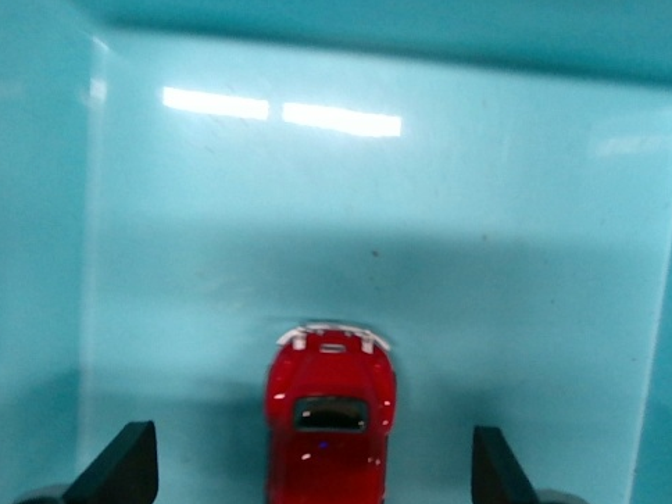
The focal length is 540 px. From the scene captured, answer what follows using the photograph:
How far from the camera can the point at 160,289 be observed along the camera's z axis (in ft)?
0.664

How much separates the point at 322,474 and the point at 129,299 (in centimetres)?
9.5

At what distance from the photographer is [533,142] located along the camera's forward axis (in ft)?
0.640

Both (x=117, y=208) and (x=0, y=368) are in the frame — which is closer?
(x=0, y=368)

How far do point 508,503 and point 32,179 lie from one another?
0.520 ft

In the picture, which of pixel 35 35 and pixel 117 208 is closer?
pixel 35 35

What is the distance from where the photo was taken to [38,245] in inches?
6.80

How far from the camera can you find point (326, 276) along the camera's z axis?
201 millimetres

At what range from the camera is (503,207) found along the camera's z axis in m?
0.198

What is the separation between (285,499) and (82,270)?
0.358 ft

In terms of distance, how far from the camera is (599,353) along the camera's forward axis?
0.205 meters

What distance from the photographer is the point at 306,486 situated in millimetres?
176

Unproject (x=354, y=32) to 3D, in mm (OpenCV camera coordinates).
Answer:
(6, -72, 175)

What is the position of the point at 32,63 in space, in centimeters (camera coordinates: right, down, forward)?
(-8.9, -5.6, 15.9)

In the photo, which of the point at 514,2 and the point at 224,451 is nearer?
the point at 514,2

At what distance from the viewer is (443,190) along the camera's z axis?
0.197 meters

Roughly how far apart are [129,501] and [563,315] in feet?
0.521
